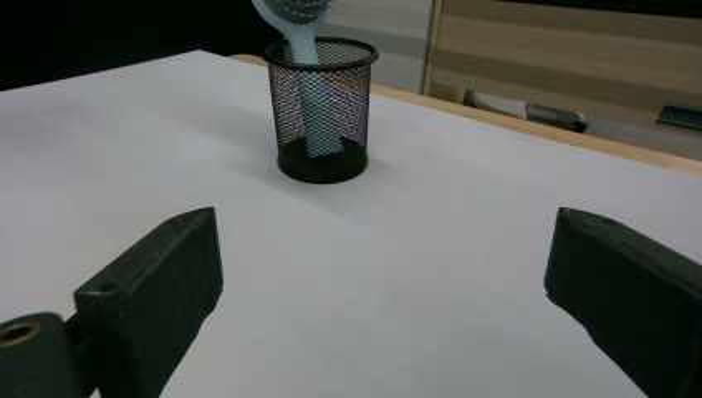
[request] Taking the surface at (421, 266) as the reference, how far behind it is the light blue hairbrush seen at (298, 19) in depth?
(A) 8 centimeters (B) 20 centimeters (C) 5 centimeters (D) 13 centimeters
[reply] (C) 5 centimeters
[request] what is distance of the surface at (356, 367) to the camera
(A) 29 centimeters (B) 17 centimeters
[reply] (B) 17 centimeters
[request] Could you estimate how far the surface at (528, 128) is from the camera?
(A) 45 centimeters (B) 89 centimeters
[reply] (A) 45 centimeters
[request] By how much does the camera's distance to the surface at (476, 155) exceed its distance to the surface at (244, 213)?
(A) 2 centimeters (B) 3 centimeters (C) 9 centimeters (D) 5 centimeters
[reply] (C) 9 centimeters
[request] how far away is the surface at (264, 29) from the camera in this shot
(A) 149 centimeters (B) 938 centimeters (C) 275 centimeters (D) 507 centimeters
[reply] (A) 149 centimeters
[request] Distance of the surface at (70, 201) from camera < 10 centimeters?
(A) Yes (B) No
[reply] (B) No
